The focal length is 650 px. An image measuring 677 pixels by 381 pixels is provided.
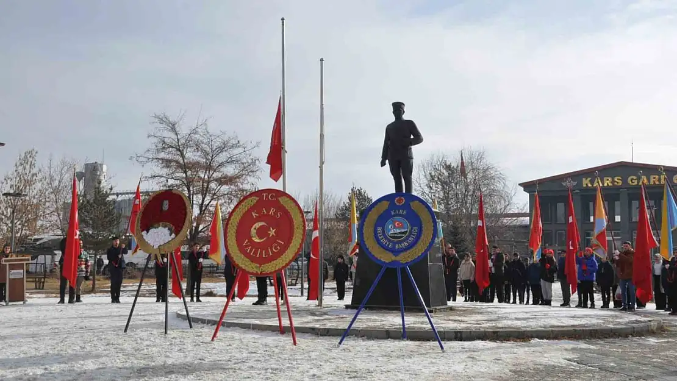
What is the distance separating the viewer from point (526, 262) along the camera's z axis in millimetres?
22516

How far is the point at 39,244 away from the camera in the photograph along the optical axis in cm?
5991

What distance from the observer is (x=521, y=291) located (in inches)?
820

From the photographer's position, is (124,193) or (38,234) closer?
(38,234)

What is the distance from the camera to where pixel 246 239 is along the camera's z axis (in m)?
10.0

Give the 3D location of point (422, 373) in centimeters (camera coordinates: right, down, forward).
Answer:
(96, 210, 738)

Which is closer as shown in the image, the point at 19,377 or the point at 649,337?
the point at 19,377

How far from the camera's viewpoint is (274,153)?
1631cm

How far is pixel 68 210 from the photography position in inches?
1758

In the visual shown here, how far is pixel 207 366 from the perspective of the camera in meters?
7.66

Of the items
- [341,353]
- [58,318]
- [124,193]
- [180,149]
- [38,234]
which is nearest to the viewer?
[341,353]

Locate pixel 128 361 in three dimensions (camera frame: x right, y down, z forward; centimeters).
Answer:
(-257, 210, 793)

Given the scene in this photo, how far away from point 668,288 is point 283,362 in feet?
42.1

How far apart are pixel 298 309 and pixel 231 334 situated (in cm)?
456

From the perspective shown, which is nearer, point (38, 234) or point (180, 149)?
point (180, 149)

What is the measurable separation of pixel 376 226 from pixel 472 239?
3964 cm

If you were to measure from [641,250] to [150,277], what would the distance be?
39314 mm

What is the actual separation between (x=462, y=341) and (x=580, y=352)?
1.76 m

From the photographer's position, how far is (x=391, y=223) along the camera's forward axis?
10406 mm

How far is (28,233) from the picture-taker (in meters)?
41.5

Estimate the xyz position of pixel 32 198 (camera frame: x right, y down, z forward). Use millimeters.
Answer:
(-20330, 526, 42875)

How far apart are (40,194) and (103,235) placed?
24.5ft

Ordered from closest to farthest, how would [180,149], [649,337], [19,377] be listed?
[19,377] → [649,337] → [180,149]
